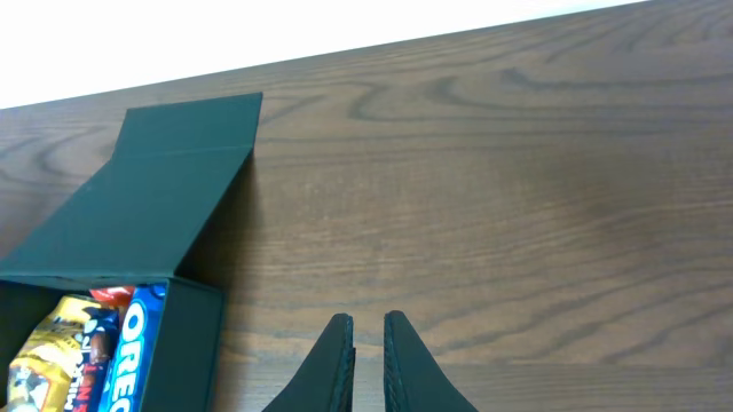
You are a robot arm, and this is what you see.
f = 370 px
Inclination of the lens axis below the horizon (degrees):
65
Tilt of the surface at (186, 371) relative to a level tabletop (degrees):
89
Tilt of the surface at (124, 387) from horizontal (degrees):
9
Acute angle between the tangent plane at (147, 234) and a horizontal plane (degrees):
27
